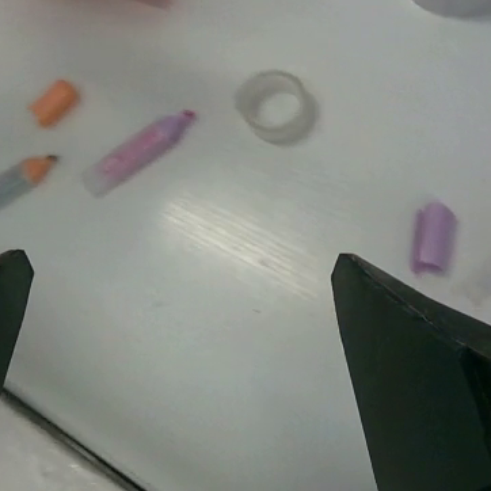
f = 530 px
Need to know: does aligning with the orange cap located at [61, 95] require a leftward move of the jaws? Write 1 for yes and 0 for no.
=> 1
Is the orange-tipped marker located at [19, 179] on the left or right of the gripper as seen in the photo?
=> left
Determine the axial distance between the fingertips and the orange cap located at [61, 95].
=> ~27.4 cm
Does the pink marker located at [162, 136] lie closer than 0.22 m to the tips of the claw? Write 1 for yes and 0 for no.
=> 0
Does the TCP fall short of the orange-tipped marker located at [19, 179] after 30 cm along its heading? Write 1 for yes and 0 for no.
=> 0
